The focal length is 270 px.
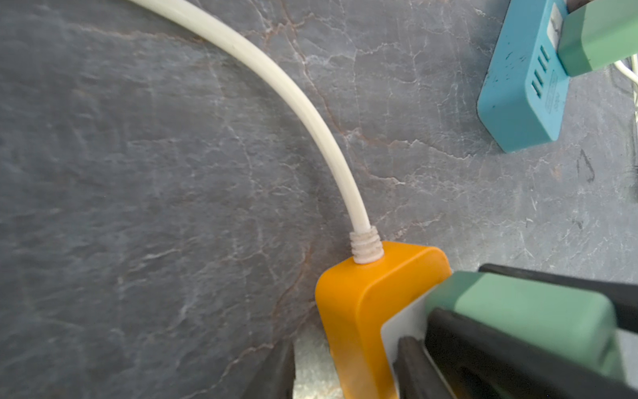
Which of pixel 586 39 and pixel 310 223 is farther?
pixel 586 39

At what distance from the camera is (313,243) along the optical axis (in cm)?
11.6

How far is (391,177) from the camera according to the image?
0.139 metres

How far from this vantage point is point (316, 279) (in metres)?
0.116

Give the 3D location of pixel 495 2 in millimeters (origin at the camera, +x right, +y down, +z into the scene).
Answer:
(138, -144, 201)

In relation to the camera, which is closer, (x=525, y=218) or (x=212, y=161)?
(x=212, y=161)

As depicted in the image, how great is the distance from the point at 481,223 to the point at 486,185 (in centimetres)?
2.5

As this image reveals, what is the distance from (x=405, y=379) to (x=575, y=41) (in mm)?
226

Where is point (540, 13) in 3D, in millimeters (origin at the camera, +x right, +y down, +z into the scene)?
(152, -119, 175)

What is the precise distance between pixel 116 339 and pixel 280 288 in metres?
0.051

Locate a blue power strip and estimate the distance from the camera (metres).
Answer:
(520, 89), 0.155 metres

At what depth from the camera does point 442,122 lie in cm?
16.1

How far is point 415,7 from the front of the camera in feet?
0.517

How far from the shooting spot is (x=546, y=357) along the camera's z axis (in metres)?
0.058

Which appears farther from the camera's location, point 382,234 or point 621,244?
point 621,244

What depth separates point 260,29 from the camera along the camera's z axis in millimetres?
113

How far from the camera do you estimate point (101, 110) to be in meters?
0.088

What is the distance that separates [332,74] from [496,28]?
6.45 inches
